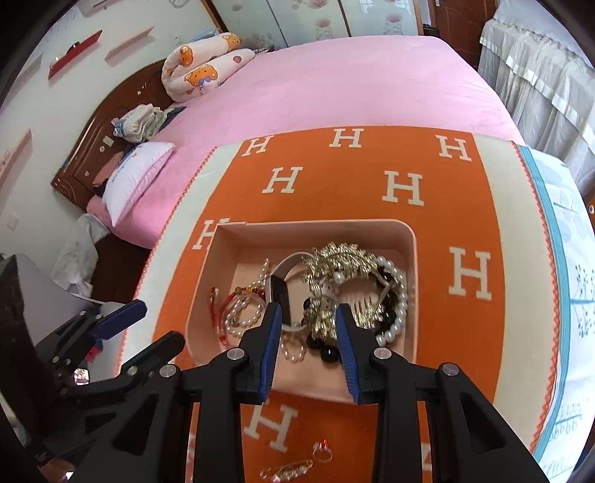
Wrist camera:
Input: How far does the pink tray seen at <405, 237> lie from the point of view of this shot? Give it in millimetres. Just the number.
Output: 181
Input: Camera distance of the orange H-patterned blanket seen at <464, 178>? Give it in millimetres. Just the number.
Output: 231
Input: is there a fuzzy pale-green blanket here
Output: No.
